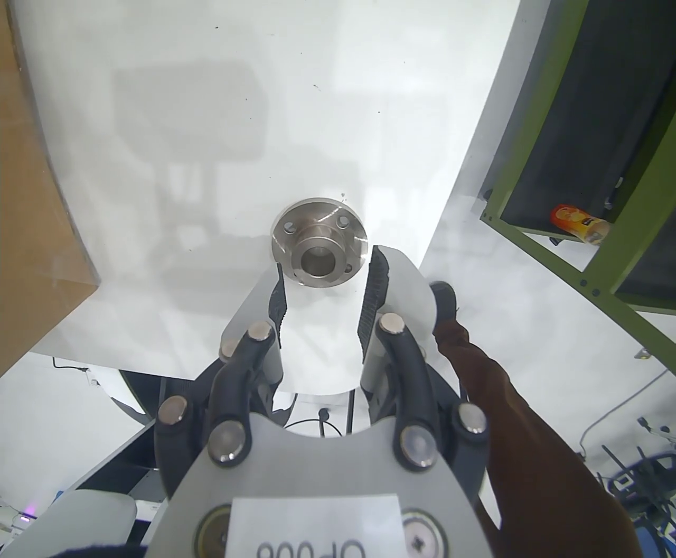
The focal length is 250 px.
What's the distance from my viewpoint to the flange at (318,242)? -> 130 millimeters.
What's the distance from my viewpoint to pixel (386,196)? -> 138 millimeters.
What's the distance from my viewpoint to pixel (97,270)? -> 171 millimeters.
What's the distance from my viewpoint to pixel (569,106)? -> 525 millimeters.
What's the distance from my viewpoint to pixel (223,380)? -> 70 millimeters.
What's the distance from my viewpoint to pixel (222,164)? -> 132 millimeters.
